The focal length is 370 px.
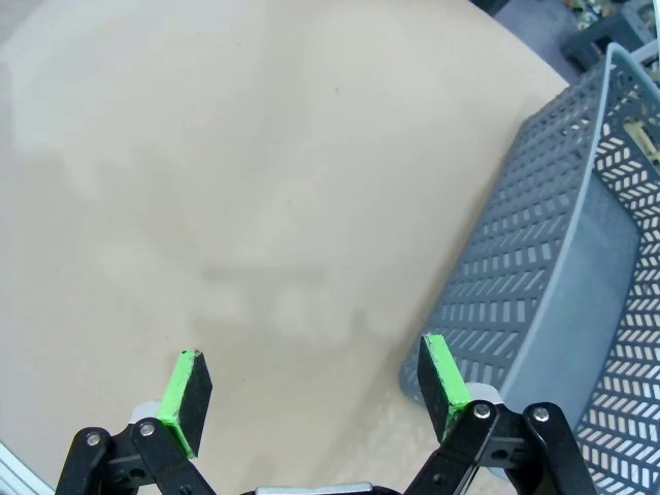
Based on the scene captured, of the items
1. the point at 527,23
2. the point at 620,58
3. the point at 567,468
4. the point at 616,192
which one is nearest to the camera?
the point at 567,468

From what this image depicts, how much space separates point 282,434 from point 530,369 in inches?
8.14

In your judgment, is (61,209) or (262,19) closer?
(61,209)

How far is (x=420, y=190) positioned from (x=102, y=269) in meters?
0.24

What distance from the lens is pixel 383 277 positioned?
0.862ft

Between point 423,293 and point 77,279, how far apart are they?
0.815ft

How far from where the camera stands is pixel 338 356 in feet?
0.82

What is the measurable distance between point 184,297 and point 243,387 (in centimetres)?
7.2

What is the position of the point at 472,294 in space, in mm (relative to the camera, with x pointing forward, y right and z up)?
(219, 88, -24)

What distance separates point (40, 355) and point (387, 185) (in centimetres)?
28.8

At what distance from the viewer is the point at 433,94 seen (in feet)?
0.95

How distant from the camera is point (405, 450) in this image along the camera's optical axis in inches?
9.90

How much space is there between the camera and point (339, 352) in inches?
9.88

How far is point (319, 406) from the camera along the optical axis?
0.24 metres

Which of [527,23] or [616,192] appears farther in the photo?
[527,23]

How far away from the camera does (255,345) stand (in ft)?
0.79

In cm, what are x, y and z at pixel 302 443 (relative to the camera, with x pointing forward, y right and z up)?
(23.8, -1.9, -13.0)

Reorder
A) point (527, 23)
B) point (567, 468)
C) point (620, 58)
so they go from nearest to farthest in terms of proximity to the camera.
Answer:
1. point (567, 468)
2. point (620, 58)
3. point (527, 23)

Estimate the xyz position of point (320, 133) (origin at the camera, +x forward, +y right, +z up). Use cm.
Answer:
(26.6, -0.7, 9.0)

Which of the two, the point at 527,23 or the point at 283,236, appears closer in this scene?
the point at 283,236

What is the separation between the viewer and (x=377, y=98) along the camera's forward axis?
0.28 metres

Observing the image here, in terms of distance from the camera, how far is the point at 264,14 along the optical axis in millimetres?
270

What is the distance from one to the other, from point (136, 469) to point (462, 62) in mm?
371
